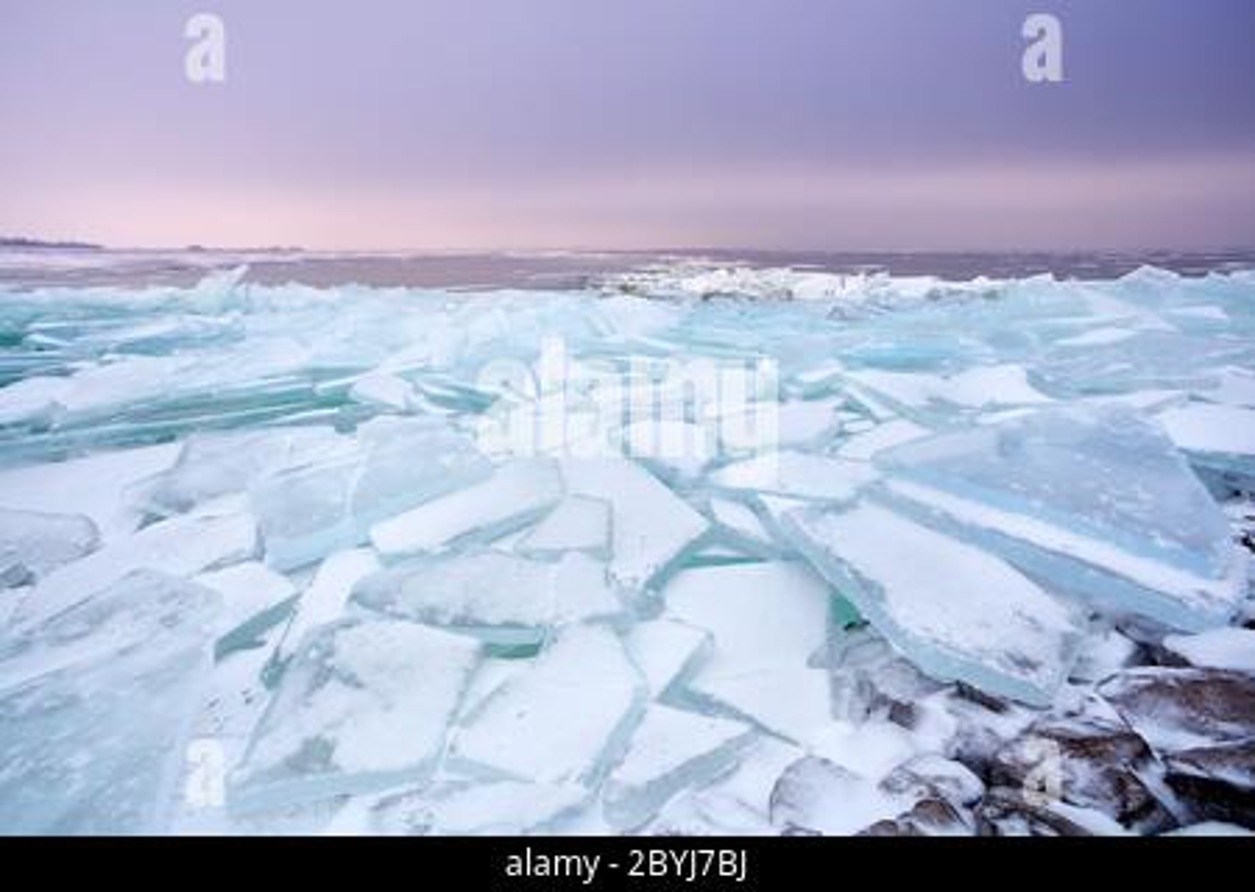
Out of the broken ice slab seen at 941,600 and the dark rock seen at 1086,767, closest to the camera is the dark rock.
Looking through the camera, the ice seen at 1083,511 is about 2.10 metres away.
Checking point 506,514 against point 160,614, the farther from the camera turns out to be point 506,514.
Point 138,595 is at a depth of 2.04 metres.
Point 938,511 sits 2.19 metres from the camera.
